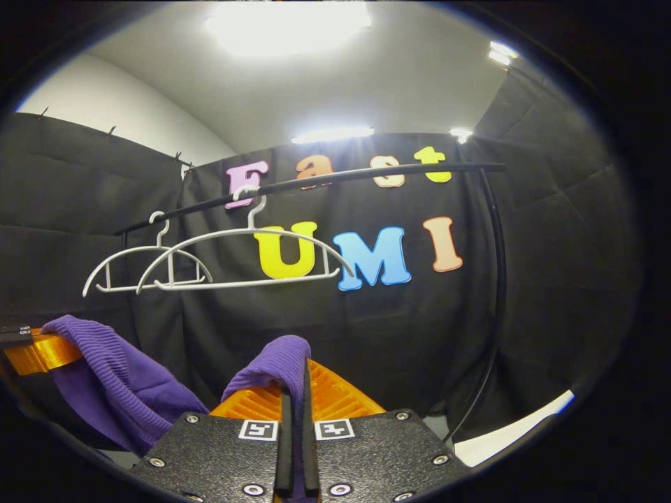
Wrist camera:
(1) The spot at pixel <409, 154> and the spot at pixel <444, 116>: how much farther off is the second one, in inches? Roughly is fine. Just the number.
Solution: 37
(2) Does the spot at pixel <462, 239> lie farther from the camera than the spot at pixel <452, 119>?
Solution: No.
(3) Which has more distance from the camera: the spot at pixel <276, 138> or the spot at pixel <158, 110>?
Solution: spot at pixel <276, 138>
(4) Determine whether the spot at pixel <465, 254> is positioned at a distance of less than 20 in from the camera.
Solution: No.
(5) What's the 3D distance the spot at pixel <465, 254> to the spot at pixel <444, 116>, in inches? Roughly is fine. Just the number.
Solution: 91
